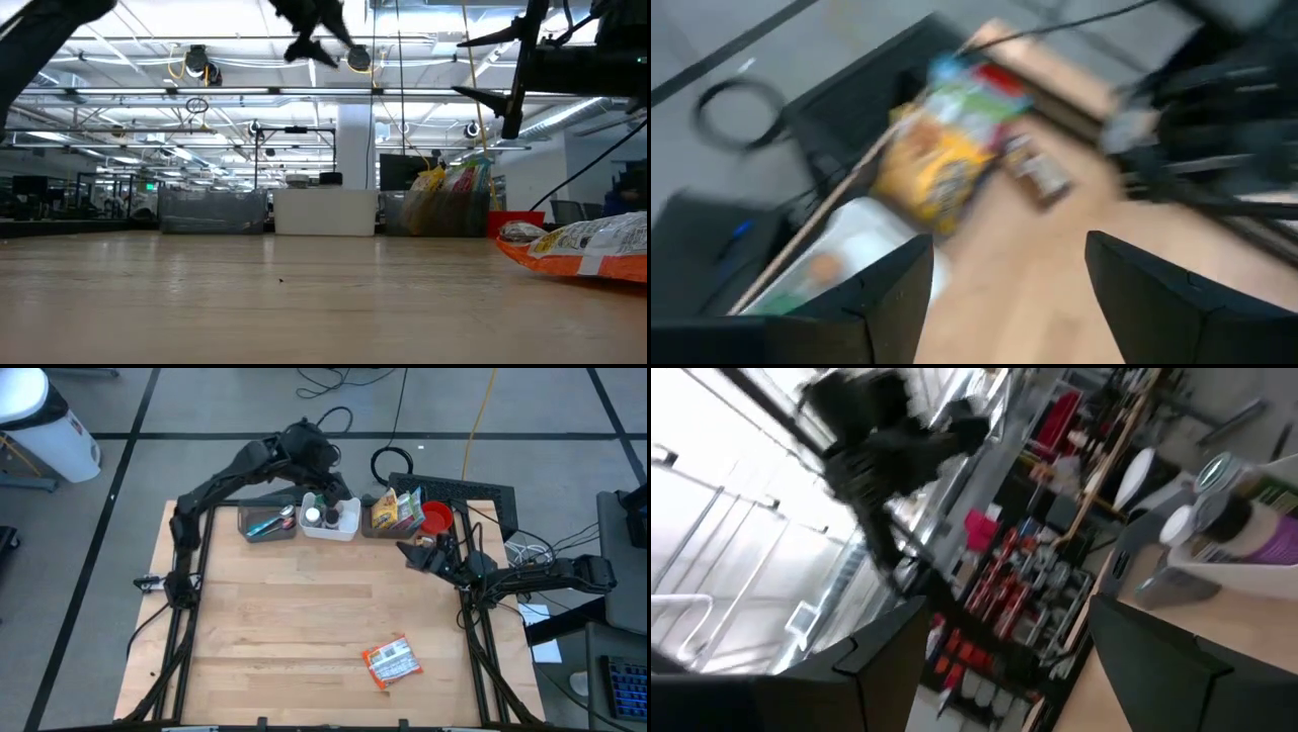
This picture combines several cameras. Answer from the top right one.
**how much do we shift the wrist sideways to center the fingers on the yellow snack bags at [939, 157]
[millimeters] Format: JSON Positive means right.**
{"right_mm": -55}

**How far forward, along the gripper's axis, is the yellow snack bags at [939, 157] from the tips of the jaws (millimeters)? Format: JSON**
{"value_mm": 274}

